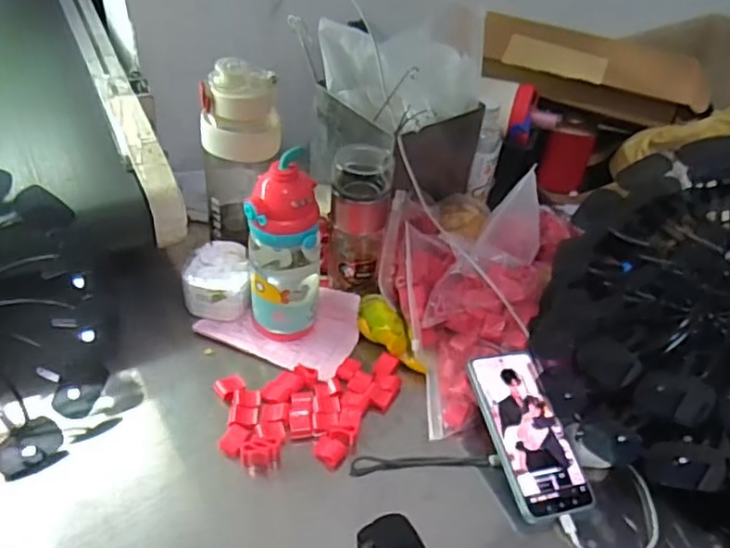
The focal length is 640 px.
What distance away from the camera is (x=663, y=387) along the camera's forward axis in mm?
645

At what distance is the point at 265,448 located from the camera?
1.962 ft

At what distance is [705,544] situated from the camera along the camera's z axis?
0.580 meters

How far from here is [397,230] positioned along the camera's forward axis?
70.5 centimetres

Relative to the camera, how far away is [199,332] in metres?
0.719

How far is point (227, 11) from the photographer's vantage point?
0.875 m

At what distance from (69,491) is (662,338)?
1.884 ft

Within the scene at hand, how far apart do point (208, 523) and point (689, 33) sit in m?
1.666

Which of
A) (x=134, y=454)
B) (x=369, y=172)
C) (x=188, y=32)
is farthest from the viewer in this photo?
(x=188, y=32)

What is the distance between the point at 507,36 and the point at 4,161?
2.221 feet

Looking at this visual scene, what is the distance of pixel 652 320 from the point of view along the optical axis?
632 millimetres

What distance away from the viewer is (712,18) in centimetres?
161.2

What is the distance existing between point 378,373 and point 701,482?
0.322 metres

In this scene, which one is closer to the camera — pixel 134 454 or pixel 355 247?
pixel 134 454

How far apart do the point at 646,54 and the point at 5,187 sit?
2.712 feet

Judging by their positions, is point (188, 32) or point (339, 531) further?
point (188, 32)

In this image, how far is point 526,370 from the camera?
65.1 centimetres

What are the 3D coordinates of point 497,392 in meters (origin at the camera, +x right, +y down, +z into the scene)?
(0.129, 0.115, 0.623)

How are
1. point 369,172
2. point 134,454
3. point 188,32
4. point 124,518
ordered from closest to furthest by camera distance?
point 124,518, point 134,454, point 369,172, point 188,32

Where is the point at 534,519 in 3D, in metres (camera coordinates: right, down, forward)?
(0.151, 0.220, 0.571)

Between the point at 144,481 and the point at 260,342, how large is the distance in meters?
0.195

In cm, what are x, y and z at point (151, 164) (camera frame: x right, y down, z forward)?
(-24.1, -12.4, 71.9)

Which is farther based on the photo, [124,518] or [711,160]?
[711,160]
